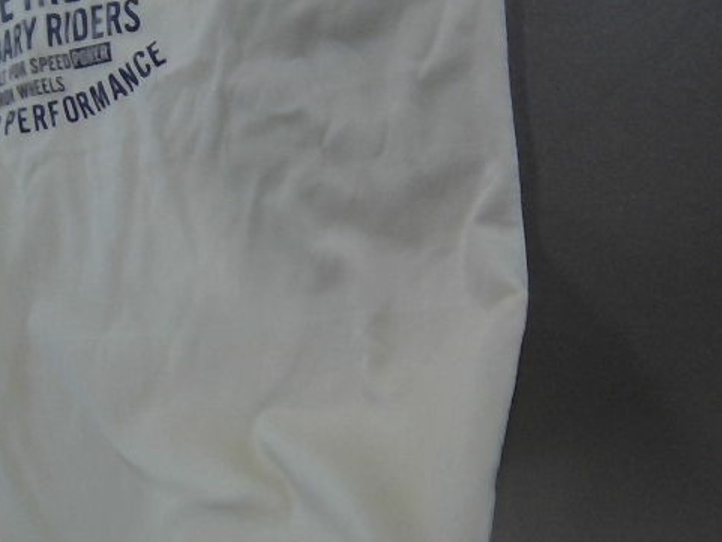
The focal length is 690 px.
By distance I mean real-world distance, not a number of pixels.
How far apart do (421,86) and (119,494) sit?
188 mm

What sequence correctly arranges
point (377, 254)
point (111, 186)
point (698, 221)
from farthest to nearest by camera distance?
point (111, 186), point (377, 254), point (698, 221)

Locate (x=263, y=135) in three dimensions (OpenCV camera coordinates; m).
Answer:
(-0.035, -0.048, 0.246)

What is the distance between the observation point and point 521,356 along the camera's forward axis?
22.5cm

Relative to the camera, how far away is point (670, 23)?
0.211 metres

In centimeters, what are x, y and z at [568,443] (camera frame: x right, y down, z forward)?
(6.6, 5.5, 22.1)

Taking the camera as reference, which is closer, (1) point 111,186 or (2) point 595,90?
(2) point 595,90

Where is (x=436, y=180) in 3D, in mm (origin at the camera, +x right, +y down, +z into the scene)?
(24, -29, 228)

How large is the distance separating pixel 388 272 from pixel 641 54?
10.2 cm

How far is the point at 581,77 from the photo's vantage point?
0.219 metres

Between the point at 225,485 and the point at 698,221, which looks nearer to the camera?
the point at 698,221

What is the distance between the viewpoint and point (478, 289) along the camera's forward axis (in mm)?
225

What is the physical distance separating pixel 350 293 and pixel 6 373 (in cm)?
15.3

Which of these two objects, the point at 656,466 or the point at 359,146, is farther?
the point at 359,146

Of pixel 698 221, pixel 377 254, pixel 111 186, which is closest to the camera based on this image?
pixel 698 221

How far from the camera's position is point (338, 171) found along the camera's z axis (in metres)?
0.238

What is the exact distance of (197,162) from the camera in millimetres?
255

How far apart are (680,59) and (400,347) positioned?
12.2cm

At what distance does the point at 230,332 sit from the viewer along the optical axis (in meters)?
0.250

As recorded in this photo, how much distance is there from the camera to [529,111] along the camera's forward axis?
0.732 feet

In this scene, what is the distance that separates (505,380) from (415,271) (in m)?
0.046

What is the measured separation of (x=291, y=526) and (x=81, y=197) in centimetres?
14.9

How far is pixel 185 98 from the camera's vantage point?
256 mm
